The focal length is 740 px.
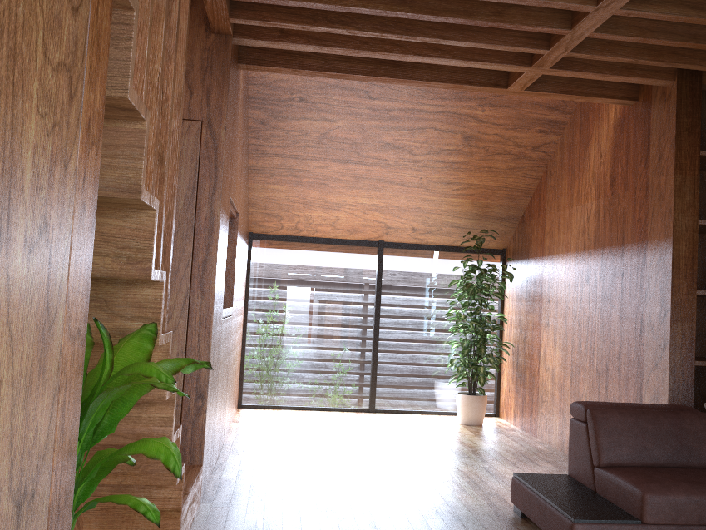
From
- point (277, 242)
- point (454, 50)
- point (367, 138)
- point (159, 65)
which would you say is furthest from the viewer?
point (277, 242)

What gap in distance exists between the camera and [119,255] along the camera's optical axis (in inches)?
73.1

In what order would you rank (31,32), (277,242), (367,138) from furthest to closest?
(277,242) → (367,138) → (31,32)

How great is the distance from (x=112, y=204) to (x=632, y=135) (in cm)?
353

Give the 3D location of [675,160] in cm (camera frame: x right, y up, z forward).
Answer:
(174, 57, 390)

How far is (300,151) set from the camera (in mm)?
5753

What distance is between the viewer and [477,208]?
20.8ft

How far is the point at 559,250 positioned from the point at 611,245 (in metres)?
0.90

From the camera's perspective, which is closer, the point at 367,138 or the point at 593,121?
the point at 593,121

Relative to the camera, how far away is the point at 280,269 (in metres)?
6.69

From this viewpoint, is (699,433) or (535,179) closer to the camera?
(699,433)

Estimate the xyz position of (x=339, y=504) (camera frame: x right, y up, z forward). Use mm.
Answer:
(-64, -1179, 3660)

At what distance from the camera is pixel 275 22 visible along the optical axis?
3483mm

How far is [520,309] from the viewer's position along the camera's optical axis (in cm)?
634

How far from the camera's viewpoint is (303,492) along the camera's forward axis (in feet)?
12.7

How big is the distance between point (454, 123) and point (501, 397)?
8.73ft

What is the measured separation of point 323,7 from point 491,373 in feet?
12.7

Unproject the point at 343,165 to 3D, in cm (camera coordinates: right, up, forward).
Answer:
(-8, 80, 589)

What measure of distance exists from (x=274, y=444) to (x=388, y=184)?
7.56ft

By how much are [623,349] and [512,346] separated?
214 cm

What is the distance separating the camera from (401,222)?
653cm

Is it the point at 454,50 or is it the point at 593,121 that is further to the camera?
the point at 593,121

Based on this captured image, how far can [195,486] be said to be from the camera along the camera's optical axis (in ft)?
10.8
